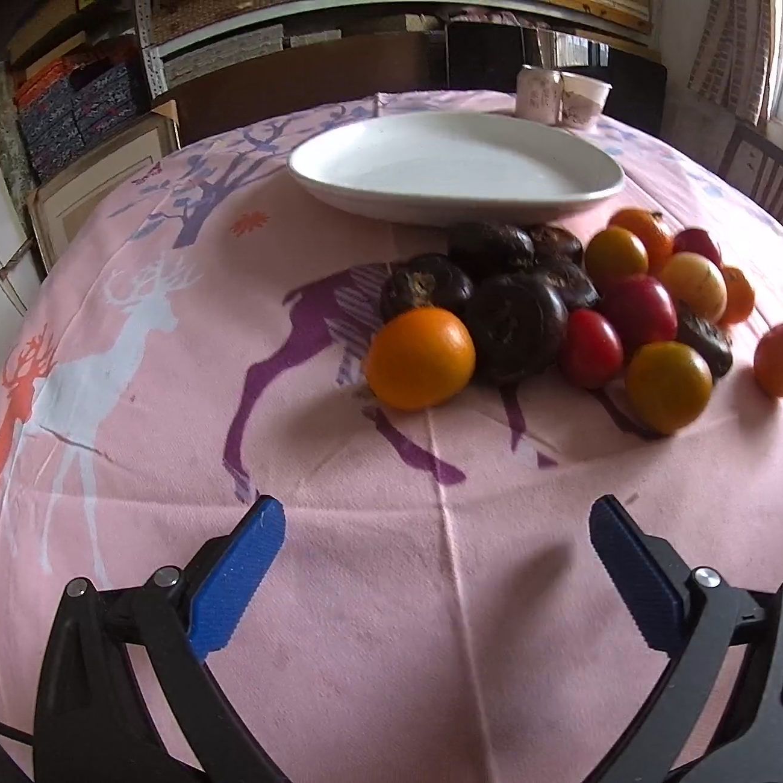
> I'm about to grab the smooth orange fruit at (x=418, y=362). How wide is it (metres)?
It measures about 0.039 metres.
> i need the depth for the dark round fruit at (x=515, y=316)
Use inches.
It's roughly 5.3 inches from the lens.
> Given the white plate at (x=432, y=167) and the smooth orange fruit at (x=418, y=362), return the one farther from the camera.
It would be the white plate.
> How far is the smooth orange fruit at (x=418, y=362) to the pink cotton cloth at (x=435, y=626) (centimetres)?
Somewhere around 8.4 centimetres.
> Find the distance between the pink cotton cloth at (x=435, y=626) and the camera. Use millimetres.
Maybe 96 millimetres.
